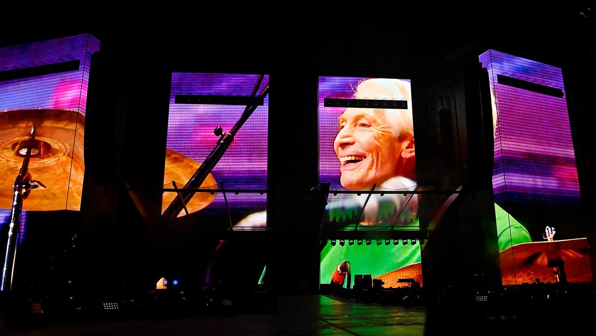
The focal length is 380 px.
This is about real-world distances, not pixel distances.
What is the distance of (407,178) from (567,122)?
38.3 feet

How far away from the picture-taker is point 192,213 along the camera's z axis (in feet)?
56.1

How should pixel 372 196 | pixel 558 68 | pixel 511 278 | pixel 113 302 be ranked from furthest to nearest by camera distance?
1. pixel 558 68
2. pixel 511 278
3. pixel 372 196
4. pixel 113 302

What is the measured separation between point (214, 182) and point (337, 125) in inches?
263

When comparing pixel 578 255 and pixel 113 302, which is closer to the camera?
pixel 113 302

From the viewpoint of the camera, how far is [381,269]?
60.6 feet

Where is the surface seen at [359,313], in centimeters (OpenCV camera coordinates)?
(125, 293, 759)

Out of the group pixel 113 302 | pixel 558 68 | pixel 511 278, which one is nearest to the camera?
pixel 113 302

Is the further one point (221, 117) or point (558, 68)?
point (558, 68)

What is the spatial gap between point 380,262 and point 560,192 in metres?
11.5

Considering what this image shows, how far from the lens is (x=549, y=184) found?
21.0 meters

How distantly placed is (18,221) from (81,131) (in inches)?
192

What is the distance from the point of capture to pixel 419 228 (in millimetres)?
17938

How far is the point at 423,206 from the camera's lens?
17500 millimetres

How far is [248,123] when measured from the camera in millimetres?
18484

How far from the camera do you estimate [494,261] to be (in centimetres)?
1811

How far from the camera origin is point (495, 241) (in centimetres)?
1872

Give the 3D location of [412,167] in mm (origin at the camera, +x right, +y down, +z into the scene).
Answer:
(5615, -34, 18484)

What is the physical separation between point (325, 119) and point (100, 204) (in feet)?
35.6

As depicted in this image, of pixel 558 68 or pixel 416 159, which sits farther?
pixel 558 68

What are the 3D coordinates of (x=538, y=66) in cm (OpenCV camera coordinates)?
(1458, -611, 2275)

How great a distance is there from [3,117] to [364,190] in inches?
707

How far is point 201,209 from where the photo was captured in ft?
56.4
